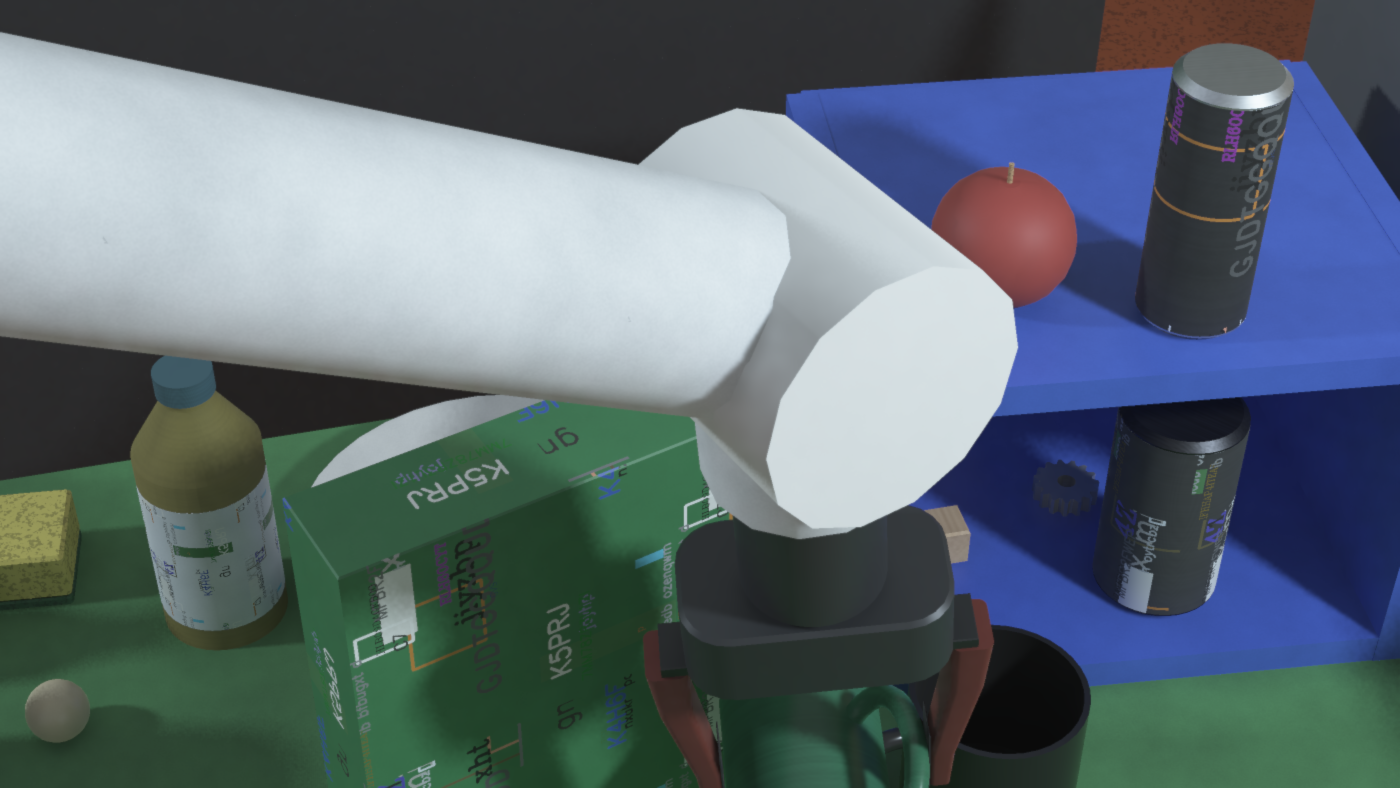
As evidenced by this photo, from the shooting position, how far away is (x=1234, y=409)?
42.88 inches

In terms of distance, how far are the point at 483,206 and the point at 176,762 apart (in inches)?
23.68

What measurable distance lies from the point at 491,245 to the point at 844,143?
59.7 centimetres

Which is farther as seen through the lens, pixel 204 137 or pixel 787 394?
pixel 787 394

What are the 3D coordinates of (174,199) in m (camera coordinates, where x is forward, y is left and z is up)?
(0.518, 0.126, 0.047)

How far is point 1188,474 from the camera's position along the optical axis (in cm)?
107.7

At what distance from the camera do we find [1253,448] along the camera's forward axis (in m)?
1.25

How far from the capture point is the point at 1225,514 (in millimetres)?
1110

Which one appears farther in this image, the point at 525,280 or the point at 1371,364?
the point at 1371,364

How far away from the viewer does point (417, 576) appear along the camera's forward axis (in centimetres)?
83.6

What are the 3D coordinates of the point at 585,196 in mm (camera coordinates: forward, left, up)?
(602, 32, 55)

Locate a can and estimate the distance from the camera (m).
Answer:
(1169,502), 1.091 m

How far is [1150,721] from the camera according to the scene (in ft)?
3.65

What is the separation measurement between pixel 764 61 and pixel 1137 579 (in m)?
0.61

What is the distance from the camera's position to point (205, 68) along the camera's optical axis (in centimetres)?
148.5

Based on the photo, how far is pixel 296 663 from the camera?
1.14 metres

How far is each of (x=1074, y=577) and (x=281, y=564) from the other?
0.43 meters

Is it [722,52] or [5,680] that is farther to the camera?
[722,52]
